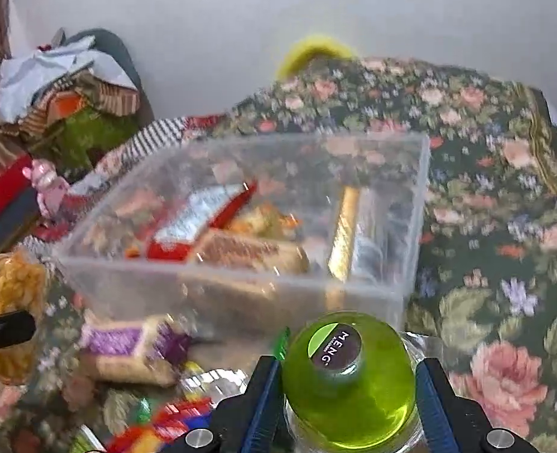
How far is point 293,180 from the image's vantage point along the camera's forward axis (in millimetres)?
324

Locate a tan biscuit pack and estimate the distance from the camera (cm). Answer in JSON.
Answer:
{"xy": [252, 252], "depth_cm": 22.0}

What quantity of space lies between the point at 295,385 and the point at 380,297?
0.071 meters

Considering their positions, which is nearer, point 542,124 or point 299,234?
point 299,234

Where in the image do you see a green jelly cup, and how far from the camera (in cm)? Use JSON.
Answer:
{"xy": [351, 391], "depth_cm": 9.6}

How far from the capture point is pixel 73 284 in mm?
267

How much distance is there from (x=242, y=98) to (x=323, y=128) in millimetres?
1212

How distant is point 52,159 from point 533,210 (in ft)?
6.039

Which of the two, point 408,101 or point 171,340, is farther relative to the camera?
point 408,101

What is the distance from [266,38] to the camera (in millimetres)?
1478

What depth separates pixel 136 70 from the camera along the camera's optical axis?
169.5 centimetres

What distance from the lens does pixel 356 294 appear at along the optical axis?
6.38 inches

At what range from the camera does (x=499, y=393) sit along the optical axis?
0.165 meters

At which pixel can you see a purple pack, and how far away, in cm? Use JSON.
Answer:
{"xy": [129, 346], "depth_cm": 22.2}

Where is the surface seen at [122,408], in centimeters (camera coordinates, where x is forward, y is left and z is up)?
(22.5, 11.6, -12.1)

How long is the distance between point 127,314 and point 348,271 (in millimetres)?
174

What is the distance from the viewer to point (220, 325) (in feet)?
0.742

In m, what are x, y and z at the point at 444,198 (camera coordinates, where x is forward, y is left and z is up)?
(0.409, -0.193, 0.037)

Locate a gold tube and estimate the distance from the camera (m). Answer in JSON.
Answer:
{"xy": [348, 231], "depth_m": 0.245}

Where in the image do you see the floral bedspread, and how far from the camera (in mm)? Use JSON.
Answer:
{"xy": [526, 301], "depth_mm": 188}

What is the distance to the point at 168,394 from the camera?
20.6 centimetres

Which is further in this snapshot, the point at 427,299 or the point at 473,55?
the point at 473,55
